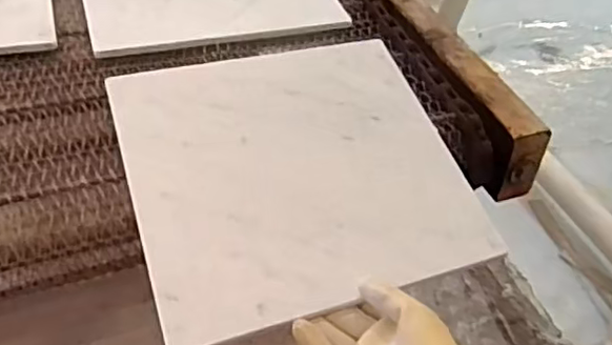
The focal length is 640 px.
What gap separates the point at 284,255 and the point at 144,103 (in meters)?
0.207

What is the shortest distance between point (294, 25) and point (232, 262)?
0.350m

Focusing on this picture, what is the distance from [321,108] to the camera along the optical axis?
0.661 metres

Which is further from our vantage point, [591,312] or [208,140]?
[591,312]

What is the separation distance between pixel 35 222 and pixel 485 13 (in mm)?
2169

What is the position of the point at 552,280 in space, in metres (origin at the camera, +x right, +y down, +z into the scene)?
(0.569, 0.250, 1.437)

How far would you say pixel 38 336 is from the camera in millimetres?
1276

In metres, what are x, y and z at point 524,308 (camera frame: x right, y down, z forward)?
(0.442, 0.277, 1.268)

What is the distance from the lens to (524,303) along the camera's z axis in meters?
1.273

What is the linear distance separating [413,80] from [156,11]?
1.026 feet

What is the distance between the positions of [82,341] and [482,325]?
79.4 cm

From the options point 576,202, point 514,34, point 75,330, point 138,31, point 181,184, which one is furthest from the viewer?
point 514,34

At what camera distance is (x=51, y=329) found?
1.284 m

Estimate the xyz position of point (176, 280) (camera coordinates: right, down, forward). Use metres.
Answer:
(-0.102, 0.085, 0.525)

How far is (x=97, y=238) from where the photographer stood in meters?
0.577

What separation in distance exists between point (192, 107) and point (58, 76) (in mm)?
165

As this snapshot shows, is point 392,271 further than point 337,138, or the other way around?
point 337,138

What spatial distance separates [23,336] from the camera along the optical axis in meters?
1.267

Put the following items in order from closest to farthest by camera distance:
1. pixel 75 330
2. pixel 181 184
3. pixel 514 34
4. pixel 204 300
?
pixel 204 300 < pixel 181 184 < pixel 75 330 < pixel 514 34

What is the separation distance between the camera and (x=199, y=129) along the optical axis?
617 mm

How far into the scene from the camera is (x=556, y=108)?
1781mm

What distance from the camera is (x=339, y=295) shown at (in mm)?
523

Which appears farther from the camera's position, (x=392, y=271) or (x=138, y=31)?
(x=138, y=31)
